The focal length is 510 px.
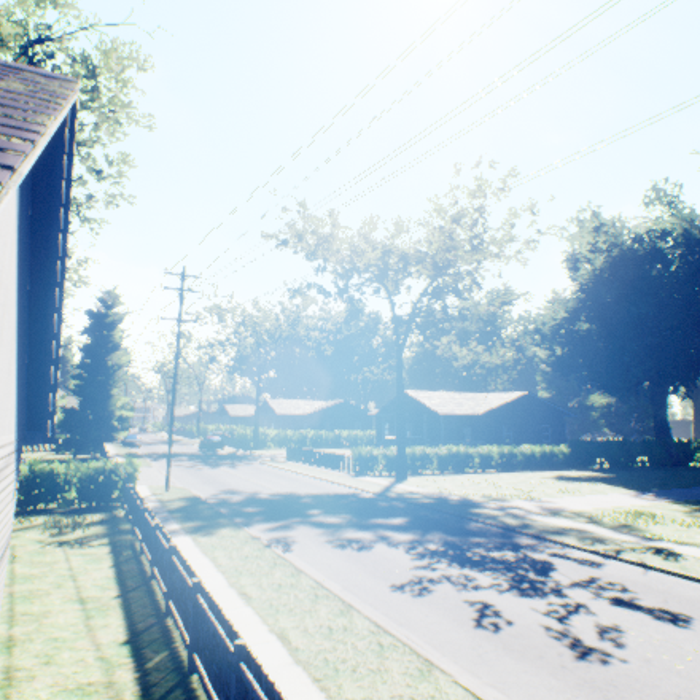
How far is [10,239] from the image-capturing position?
5478 mm

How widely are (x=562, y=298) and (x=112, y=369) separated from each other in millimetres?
41716

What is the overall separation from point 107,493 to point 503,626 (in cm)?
1769

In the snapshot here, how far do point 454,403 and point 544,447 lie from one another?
29.0ft

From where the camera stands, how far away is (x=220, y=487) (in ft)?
94.7

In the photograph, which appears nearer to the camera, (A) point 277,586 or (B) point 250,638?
(B) point 250,638

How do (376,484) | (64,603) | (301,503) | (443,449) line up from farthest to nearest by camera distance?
(443,449)
(376,484)
(301,503)
(64,603)

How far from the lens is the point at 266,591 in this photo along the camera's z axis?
11683mm

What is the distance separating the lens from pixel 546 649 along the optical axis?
31.2ft

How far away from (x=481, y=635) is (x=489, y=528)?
1004 cm

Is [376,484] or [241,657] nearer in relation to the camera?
[241,657]

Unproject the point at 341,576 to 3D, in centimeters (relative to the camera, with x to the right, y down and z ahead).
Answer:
(-27, 555, 1330)

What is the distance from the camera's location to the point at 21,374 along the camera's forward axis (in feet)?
25.9

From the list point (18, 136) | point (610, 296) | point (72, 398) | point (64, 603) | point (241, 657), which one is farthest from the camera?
point (72, 398)

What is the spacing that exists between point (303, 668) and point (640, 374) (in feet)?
151

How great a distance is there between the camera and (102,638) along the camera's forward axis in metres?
9.22

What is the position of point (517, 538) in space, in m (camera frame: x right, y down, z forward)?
(5.55, 6.19, 18.18)

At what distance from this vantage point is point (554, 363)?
180ft

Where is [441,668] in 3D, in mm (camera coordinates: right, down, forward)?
(1357, 4805, 8417)

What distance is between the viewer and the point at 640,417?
250 feet

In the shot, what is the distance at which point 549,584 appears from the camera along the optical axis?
13.2 metres

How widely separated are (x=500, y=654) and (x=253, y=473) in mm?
29202

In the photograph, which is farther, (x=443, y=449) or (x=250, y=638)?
(x=443, y=449)
